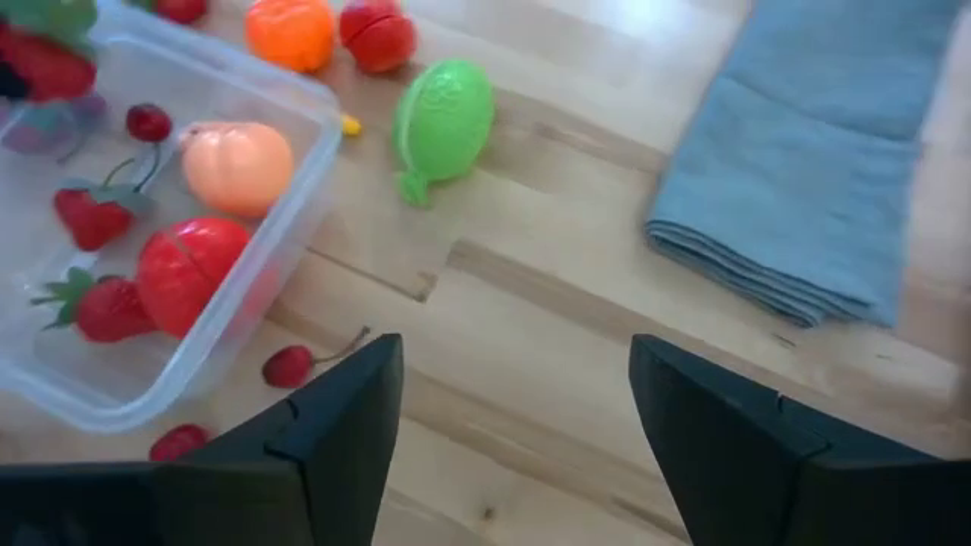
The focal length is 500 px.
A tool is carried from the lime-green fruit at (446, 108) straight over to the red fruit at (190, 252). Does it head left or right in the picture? Left.
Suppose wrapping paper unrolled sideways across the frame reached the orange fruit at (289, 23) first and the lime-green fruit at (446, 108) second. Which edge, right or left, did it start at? Left.
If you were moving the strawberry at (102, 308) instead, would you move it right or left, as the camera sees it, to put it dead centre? Right.
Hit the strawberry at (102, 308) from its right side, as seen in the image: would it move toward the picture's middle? No.
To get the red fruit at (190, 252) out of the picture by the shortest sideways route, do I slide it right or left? Left.
